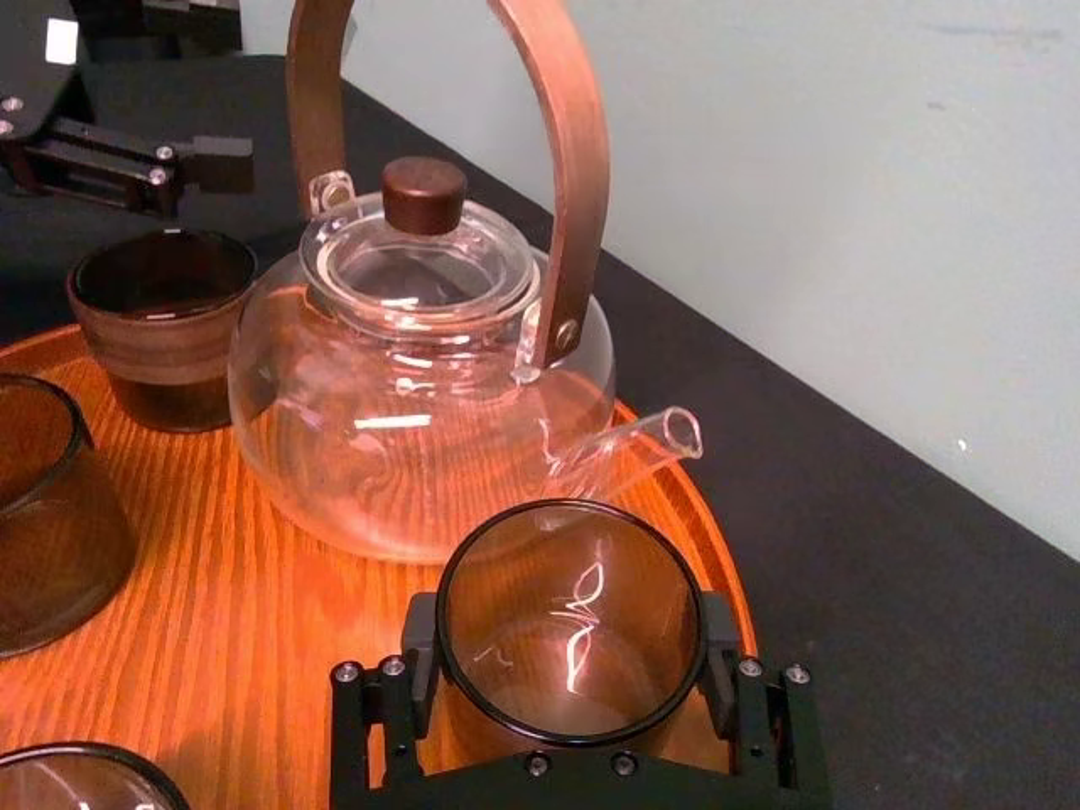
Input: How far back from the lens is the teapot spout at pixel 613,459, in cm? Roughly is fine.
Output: 21 centimetres
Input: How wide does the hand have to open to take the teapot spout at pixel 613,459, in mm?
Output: 19 millimetres
